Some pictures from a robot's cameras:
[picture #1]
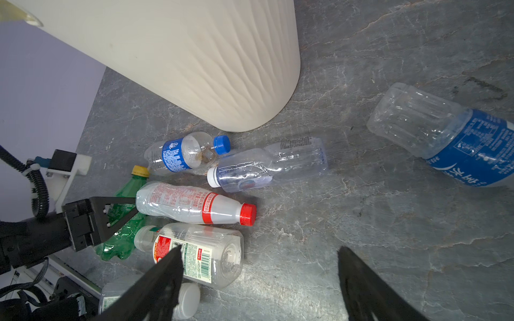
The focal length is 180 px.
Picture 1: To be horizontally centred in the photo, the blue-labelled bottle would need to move left.
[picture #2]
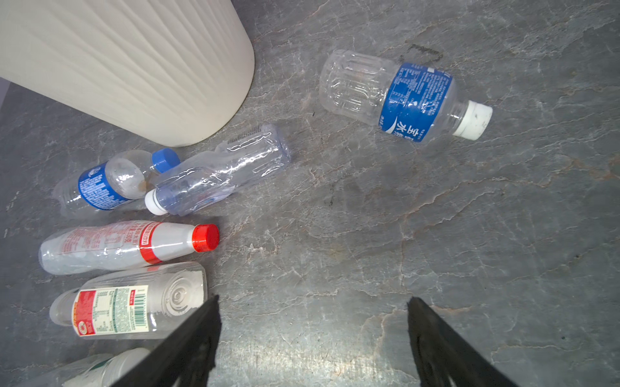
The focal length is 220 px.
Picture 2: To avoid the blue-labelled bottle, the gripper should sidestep right.
